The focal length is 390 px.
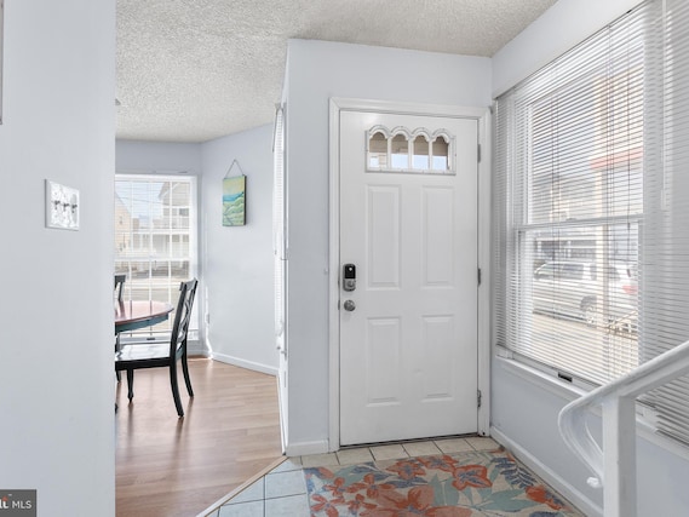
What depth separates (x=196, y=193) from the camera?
4.63m

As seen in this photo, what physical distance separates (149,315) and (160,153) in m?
2.49

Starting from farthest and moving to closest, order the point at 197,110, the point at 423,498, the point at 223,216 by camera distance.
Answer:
the point at 223,216, the point at 197,110, the point at 423,498

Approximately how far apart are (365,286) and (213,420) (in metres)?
1.52

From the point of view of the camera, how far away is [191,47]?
246 centimetres

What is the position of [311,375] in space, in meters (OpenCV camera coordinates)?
(-0.20, 0.71, 2.38)

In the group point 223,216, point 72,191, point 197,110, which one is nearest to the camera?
point 72,191

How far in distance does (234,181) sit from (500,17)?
3009 mm

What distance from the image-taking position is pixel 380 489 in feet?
6.57

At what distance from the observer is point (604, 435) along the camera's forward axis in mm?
766

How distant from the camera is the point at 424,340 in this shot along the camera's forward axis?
8.27 feet

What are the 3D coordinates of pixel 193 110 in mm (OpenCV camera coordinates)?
(-1388, -1353, 3568)

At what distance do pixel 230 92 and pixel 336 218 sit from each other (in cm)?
162

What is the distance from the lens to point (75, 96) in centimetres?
109

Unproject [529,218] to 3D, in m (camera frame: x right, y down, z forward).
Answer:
(1.05, -0.23, 2.23)

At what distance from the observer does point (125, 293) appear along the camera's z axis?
4475 millimetres

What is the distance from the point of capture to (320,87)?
237 cm

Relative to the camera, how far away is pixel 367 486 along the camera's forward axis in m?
2.03

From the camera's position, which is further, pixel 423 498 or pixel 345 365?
pixel 345 365

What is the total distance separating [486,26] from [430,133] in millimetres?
644

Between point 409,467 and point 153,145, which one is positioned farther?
point 153,145

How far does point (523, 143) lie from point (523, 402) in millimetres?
1496

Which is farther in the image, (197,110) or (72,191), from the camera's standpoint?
(197,110)
